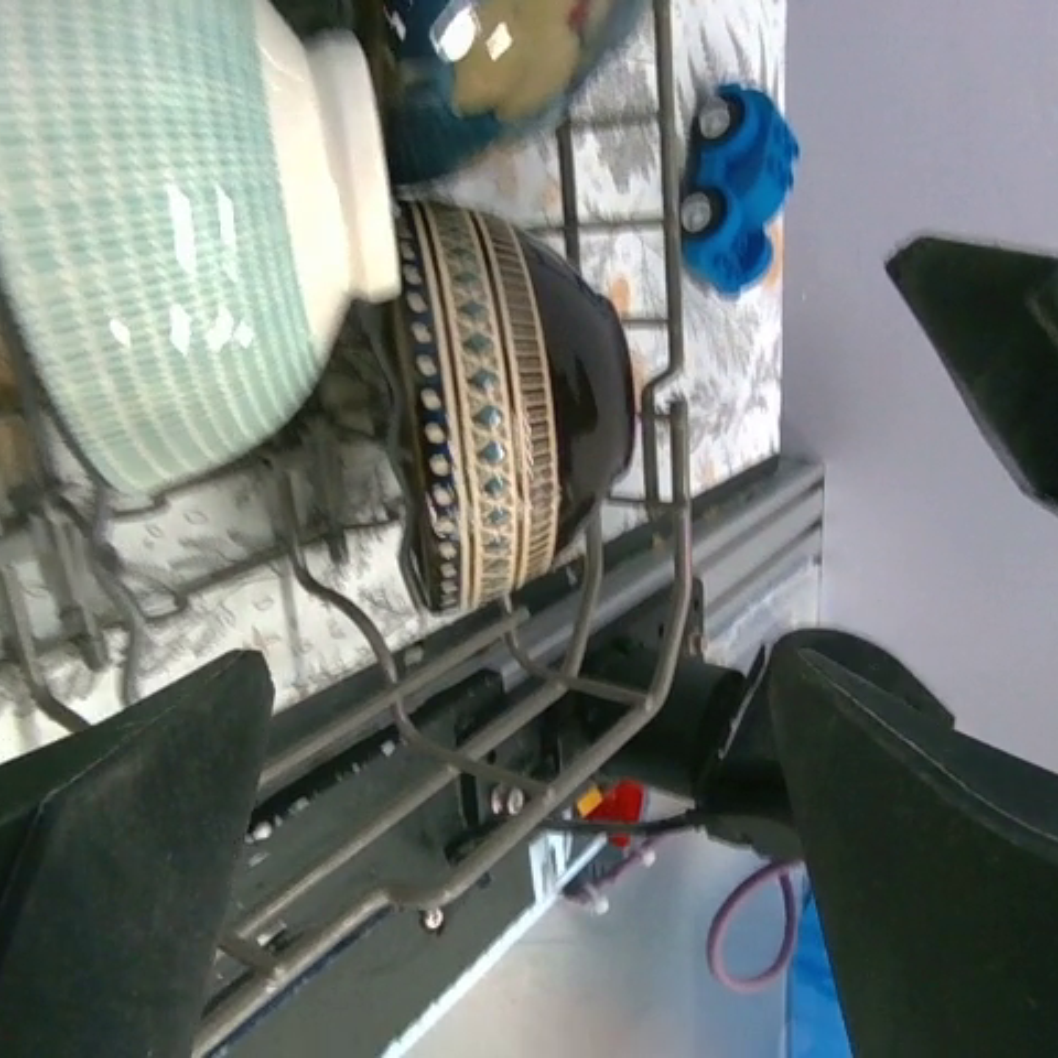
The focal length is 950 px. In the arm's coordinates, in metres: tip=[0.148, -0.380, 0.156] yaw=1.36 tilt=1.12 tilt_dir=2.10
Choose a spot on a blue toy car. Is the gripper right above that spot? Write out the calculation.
Blue toy car: pixel (743, 148)
Spot straight below the gripper: (33, 545)
Offset right in the image ≈ 0.345 m
Offset up in the image ≈ 0.136 m
Image right, in the arm's axes = (cos(yaw), sin(yaw)) = (cos(1.36), sin(1.36)) = (0.209, 0.978)
Image up, in the arm's axes = (-sin(yaw), cos(yaw)) = (-0.978, 0.209)
Move = offset right · image right + offset up · image up = 0.345 · (0.209, 0.978) + 0.136 · (-0.978, 0.209) = (-0.061, 0.366) m
Target = tip + move = (0.148, -0.380) + (-0.061, 0.366) = (0.087, -0.014) m
Length of the move = √((-0.061)² + 0.366²) = 0.371 m
Lined up (within 0.02 m)? 0.371 ≥ 0.02, so no
